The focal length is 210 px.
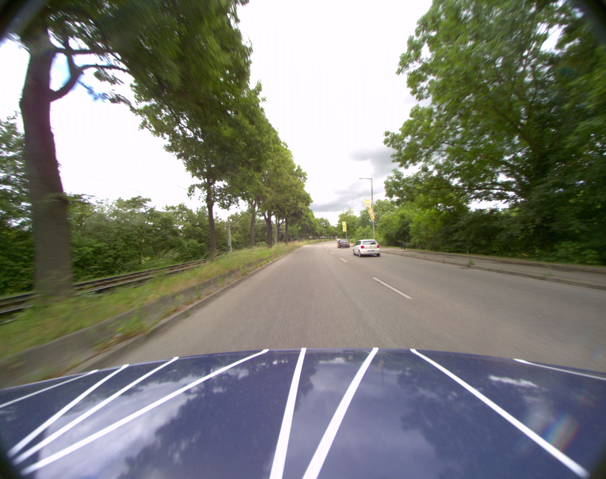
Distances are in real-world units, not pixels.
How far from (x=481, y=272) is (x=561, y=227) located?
454 centimetres

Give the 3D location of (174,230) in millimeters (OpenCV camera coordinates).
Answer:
(-16701, -1464, 27415)

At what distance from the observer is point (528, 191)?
1259 centimetres

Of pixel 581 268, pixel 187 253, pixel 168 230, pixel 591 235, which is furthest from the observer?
pixel 187 253

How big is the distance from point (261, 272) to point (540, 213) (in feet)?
44.0

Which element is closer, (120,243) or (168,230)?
(120,243)

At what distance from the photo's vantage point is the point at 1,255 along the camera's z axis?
495 inches

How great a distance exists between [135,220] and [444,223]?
28.2 meters

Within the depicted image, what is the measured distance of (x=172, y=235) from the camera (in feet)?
90.8

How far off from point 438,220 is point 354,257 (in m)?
9.46

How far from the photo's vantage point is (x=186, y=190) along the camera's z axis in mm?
9836

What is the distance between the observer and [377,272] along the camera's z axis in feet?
32.0

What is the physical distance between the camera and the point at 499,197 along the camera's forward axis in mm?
12302

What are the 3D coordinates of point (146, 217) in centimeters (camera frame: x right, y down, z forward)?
(-1707, -265, 2303)

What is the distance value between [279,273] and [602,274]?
11764 millimetres

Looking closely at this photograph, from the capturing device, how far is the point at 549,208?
9.60m

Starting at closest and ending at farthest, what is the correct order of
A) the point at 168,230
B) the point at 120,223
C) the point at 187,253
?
the point at 120,223 → the point at 168,230 → the point at 187,253

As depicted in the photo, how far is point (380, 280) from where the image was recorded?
8061 mm

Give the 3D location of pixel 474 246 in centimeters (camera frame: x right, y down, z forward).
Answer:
(1101, 32, 1376)

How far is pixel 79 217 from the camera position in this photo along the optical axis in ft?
16.7

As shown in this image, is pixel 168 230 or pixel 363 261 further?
pixel 168 230

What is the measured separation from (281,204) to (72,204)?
18710mm
